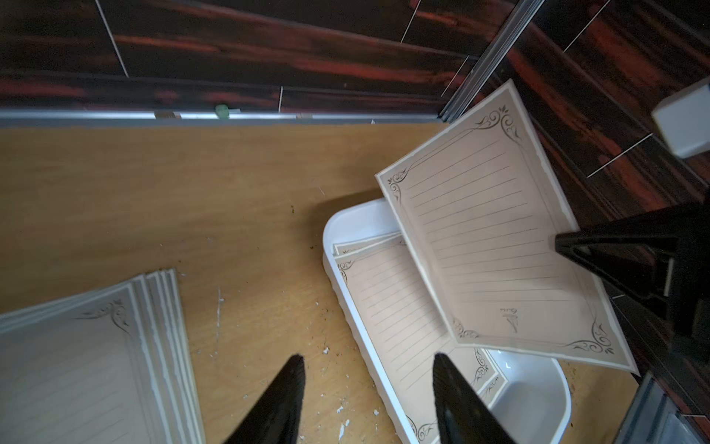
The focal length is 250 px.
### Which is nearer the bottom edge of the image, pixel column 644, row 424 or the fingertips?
Pixel column 644, row 424

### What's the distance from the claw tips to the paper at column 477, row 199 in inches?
7.8

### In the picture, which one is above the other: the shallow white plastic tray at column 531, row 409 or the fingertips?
The fingertips

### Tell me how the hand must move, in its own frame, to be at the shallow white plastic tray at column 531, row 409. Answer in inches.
8.8 to the right, 10.6 down and 5.1 forward

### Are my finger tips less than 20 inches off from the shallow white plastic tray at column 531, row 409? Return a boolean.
True

